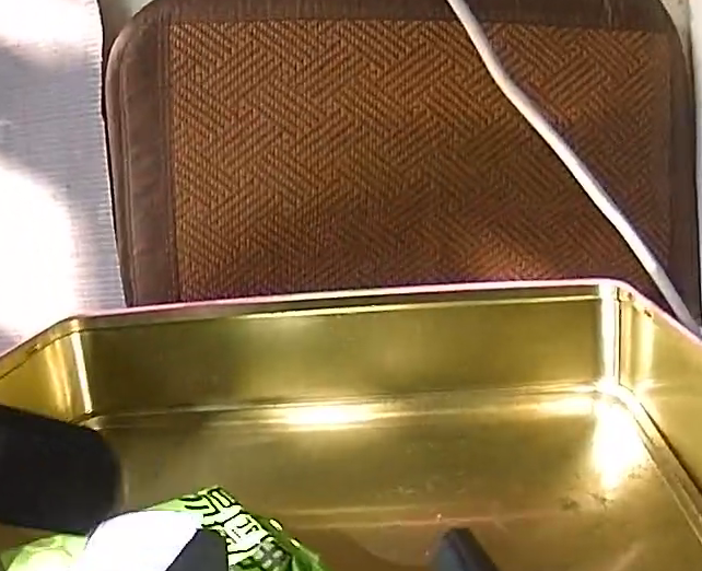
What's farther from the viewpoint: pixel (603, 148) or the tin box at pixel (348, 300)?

The farther one is pixel (603, 148).

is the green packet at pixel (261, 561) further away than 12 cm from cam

Yes.

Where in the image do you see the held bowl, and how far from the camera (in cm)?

I can't see the held bowl here.

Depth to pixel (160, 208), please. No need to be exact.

Roughly 47 cm from the viewpoint.

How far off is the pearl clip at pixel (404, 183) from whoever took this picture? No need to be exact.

I don't see a pearl clip.

